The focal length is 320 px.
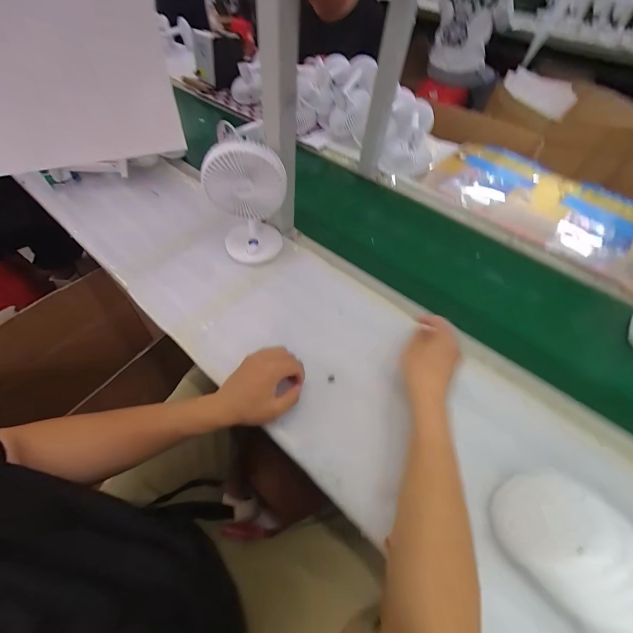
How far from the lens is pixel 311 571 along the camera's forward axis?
455mm

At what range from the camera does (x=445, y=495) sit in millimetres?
346

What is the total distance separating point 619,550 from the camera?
1.061 feet

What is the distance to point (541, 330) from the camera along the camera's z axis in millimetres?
577

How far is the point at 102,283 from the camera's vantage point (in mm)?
903

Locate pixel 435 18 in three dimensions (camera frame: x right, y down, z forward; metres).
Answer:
(0.753, -1.909, 2.023)

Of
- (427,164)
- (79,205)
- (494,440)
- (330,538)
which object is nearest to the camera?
(494,440)

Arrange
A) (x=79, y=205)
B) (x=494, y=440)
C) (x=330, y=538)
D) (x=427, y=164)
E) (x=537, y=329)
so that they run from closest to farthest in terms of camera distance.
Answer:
(x=494, y=440), (x=330, y=538), (x=537, y=329), (x=79, y=205), (x=427, y=164)

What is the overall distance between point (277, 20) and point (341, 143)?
21.68 inches

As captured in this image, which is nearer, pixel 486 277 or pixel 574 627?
pixel 574 627

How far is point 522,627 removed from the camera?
33.2cm

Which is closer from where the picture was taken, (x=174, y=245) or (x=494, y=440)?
(x=494, y=440)

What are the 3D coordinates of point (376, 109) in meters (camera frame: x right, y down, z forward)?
(0.140, -0.494, 0.751)

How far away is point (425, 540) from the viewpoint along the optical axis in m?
0.329

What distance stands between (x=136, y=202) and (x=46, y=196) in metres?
0.208

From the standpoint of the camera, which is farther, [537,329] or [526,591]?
[537,329]

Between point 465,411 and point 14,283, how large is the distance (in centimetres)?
145.6

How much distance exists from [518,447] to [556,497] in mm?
62

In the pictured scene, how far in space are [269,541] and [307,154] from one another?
0.989 metres

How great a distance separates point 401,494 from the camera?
1.187 feet

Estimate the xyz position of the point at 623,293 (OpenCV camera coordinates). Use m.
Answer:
(0.603, -0.047, 0.654)

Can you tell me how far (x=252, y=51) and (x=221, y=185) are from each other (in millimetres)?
1161

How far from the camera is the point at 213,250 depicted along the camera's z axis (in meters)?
0.632
